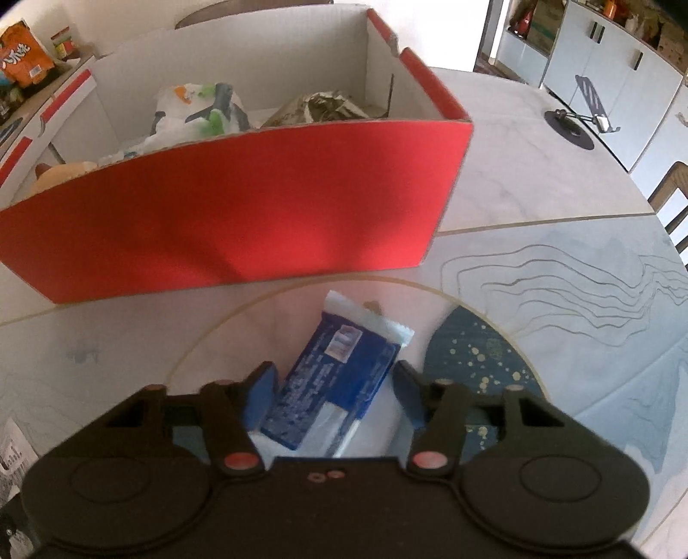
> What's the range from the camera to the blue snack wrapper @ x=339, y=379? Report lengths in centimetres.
about 13.5cm
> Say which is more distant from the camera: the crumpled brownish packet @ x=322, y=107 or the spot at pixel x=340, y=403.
the crumpled brownish packet @ x=322, y=107
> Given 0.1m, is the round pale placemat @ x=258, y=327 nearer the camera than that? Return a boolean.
false
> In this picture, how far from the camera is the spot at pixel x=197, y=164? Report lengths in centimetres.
about 10.0cm
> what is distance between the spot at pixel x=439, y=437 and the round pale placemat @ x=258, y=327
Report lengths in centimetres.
about 13.3cm
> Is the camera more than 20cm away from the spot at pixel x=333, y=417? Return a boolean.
false
